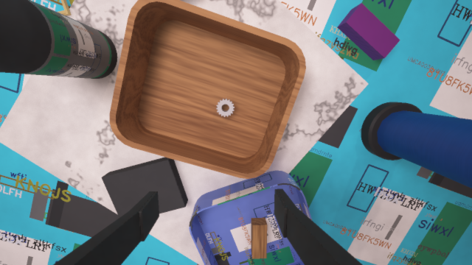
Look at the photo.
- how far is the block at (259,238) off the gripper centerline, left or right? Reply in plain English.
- 5.7 cm right or so.
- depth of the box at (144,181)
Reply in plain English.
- Estimated at 31.0 cm.
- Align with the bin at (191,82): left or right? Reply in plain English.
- That's left.
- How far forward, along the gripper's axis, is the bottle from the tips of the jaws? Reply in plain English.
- 6.2 cm from the fingertips.
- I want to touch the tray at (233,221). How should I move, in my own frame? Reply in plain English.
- Go 1.5 cm right, 13.2 cm down and 18.5 cm forward.
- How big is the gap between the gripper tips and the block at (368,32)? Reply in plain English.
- Estimated at 29.4 cm.
